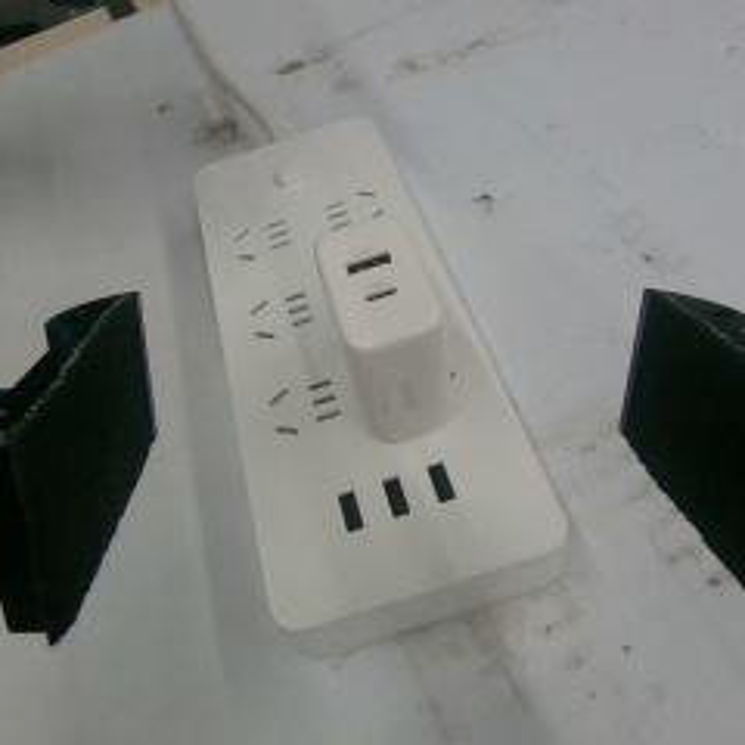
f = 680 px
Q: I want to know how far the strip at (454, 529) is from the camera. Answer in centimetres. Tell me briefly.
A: Around 18.9 centimeters.
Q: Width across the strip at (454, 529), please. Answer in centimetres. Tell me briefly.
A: About 8.6 centimeters.
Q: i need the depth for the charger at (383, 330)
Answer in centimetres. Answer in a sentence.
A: The depth is 17.6 centimeters.
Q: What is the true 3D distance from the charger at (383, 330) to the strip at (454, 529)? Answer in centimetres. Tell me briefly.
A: ~6.0 centimeters
